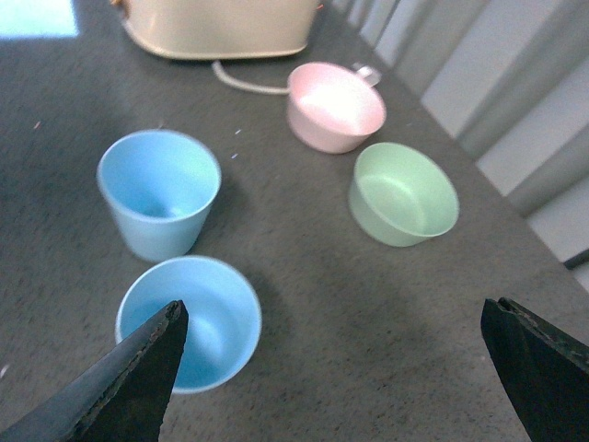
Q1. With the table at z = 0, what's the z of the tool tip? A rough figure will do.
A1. roughly 20 cm

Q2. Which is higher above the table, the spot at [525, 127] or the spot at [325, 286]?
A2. the spot at [525, 127]

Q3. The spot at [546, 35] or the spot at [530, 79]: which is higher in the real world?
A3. the spot at [546, 35]

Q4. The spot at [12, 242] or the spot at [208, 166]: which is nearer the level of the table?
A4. the spot at [12, 242]

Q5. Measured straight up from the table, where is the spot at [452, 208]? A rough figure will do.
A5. roughly 4 cm

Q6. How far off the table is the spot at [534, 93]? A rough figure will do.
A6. roughly 11 cm

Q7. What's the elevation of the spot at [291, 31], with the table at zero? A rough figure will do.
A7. roughly 5 cm

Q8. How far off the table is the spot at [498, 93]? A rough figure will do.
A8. roughly 8 cm

